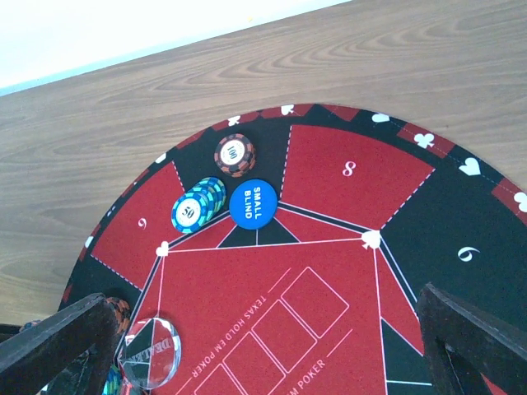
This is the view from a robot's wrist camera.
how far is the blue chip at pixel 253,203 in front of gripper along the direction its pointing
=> approximately 19.8 cm
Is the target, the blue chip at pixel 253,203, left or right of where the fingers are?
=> left
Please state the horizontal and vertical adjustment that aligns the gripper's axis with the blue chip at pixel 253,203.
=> 1.1 cm to the left and 6.6 cm down
